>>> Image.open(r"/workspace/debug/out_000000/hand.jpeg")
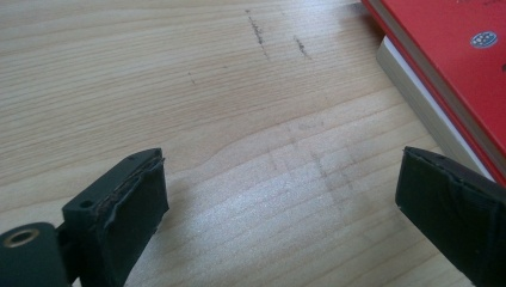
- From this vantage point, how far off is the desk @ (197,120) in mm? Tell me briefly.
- Close to 124 millimeters.
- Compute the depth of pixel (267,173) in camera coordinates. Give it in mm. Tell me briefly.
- Around 114 millimeters.
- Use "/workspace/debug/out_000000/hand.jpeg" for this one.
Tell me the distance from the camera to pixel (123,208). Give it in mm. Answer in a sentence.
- It's roughly 64 millimeters from the lens.
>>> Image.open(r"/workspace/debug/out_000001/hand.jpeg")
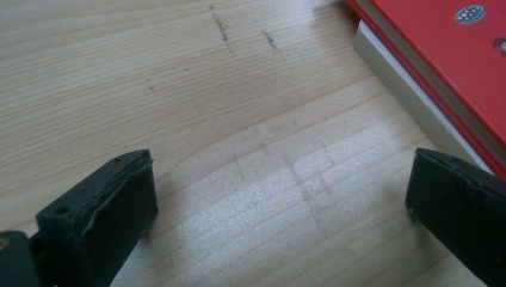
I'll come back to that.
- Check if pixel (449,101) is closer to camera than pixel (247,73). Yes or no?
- Yes
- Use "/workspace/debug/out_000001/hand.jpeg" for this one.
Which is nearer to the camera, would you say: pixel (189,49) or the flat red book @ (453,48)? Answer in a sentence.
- The flat red book @ (453,48) is in front.
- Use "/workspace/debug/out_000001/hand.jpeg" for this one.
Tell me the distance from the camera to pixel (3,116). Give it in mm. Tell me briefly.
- Close to 115 millimeters.
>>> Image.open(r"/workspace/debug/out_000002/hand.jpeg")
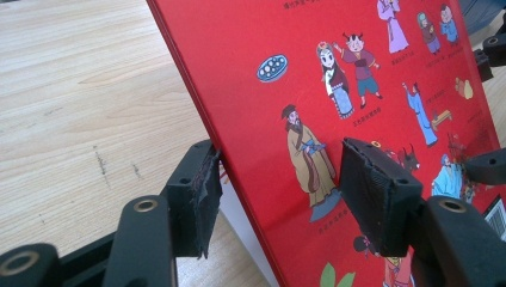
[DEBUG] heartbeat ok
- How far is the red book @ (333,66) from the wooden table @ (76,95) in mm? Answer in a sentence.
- I'd say 234 millimeters.
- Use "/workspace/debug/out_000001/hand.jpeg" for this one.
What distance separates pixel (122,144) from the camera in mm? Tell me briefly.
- Somewhere near 109 millimeters.
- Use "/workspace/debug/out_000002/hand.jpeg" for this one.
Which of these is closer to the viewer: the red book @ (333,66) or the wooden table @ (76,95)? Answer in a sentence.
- The nearer one is the red book.
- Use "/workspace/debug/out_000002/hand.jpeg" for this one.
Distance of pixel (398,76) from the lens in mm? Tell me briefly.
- 118 millimeters from the camera.
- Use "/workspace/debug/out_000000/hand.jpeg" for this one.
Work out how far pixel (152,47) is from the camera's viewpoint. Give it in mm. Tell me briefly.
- Approximately 143 millimeters.
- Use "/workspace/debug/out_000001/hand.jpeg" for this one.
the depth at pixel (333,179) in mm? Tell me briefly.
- 101 millimeters.
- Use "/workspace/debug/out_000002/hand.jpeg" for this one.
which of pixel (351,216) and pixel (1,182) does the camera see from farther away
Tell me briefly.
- Pixel (1,182).
